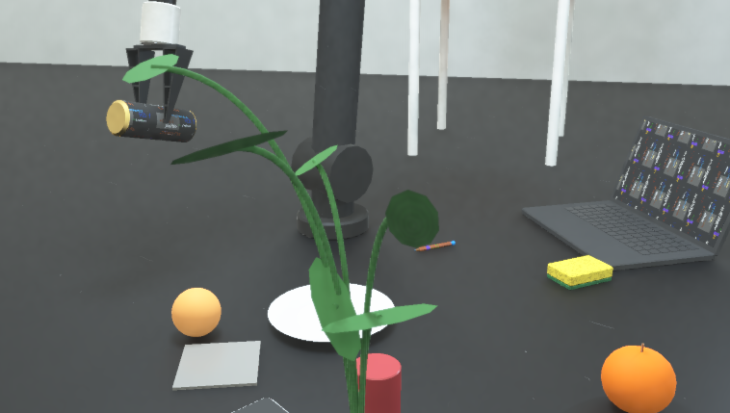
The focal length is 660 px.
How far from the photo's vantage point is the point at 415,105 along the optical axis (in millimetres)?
1837

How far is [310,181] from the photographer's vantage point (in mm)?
1257

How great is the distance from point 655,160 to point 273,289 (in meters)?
0.813

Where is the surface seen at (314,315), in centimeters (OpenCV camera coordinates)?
(-7.4, 15.8, 96.3)

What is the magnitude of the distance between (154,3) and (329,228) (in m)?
0.504

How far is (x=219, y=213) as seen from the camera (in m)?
1.412

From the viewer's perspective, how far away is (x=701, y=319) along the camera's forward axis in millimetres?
958

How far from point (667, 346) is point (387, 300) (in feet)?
1.254

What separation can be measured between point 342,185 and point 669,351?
0.611 m

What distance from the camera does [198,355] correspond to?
85.8 cm

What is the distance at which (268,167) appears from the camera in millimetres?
1774

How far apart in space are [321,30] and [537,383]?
2.368 ft

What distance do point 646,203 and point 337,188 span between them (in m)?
0.624

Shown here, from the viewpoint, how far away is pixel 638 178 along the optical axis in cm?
137.2

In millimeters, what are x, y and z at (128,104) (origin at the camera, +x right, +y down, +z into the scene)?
(-344, -148, 952)

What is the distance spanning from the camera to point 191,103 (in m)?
2.767

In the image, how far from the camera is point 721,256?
117.6 cm

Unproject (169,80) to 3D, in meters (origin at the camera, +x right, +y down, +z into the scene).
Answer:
(-0.295, -0.190, 0.990)
